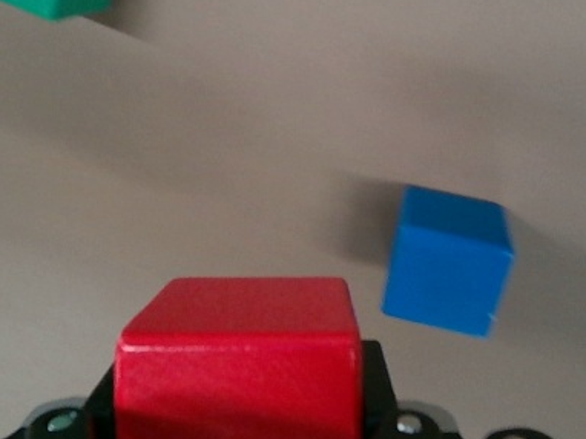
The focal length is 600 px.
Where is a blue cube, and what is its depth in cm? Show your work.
Location: (448, 258)
Opposite edges: (436, 326), (464, 197)
Apparent size = √((464 − 436)² + (326 − 197)²) = 132 px
Actual size ≈ 6.3 cm
Depth = focal length × actual size / apparent size = 600 × 6.3 / 132 = 28.6 cm
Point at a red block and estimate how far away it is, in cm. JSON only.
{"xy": [238, 392], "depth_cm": 11.9}
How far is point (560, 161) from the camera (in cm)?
28.1
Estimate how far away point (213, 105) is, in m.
0.310
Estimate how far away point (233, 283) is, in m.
0.159
